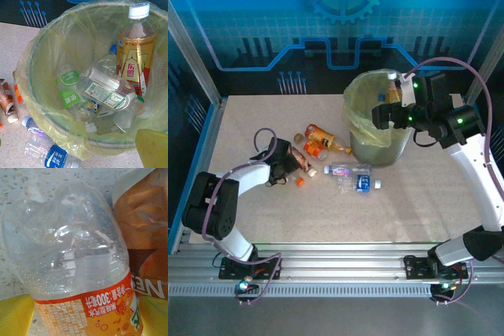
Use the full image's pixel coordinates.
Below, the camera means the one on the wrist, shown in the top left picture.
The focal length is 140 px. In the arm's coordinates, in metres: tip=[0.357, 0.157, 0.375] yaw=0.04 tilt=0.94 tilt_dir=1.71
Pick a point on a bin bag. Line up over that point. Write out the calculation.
Bin bag: pixel (73, 144)
Spot straight below the gripper: (76, 144)
Gap right in the picture ≈ -0.003 m
Gap up in the picture ≈ 0.000 m
Picture right, in the arm's axes = (cos(yaw), sin(yaw)) = (cos(0.04), sin(0.04)) = (0.999, 0.040)
Picture up, in the arm's axes = (-sin(yaw), cos(yaw)) = (-0.040, 0.999)
Move = gap right * picture right + gap up * picture up = -0.003 * (0.999, 0.040) + 0.000 * (-0.040, 0.999) = (-0.003, 0.000) m
Target = tip + move = (0.357, 0.157) + (-0.003, 0.000) = (0.354, 0.157) m
Length of the move = sqrt((-0.003)^2 + 0.000^2) = 0.003 m
Lined up before the move (within 0.02 m)? 0.003 < 0.02, so yes
